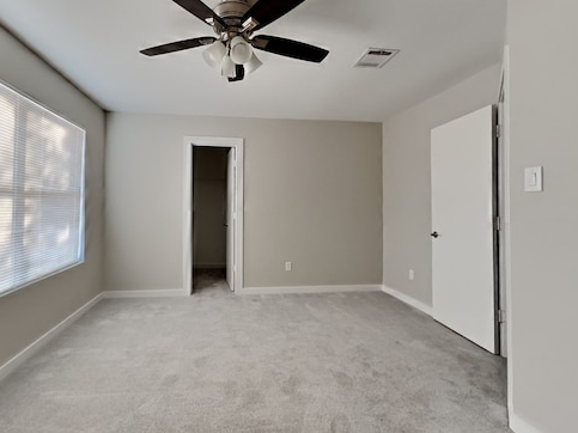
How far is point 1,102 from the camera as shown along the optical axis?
1.79 m

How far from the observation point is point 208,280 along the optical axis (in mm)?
4897

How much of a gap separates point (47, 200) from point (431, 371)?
3.33m

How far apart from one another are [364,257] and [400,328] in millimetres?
1482

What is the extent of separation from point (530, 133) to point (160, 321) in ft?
10.6

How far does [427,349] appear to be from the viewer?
8.91 feet

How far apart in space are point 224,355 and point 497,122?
293 cm

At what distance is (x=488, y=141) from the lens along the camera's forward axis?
2777mm

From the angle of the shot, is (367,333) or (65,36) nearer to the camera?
(65,36)

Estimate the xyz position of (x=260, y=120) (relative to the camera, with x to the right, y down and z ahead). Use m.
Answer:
(-0.42, -1.33, 4.14)

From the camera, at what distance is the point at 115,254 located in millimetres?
3705

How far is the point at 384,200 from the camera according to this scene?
4.55m

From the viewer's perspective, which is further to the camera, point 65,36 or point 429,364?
point 429,364

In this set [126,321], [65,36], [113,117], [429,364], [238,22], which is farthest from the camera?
[113,117]

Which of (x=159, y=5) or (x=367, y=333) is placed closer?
(x=159, y=5)

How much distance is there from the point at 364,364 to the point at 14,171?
115 inches

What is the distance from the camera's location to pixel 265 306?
11.9ft

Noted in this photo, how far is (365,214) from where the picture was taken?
14.9 feet

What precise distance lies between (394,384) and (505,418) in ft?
1.85

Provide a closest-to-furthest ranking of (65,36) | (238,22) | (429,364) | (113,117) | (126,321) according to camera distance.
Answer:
(238,22) → (65,36) → (429,364) → (126,321) → (113,117)

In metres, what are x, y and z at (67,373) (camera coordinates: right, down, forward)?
(-1.55, 1.10, 1.99)

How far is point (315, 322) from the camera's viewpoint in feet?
10.5

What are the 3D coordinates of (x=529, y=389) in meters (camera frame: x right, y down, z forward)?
(1.17, 0.85, 1.72)
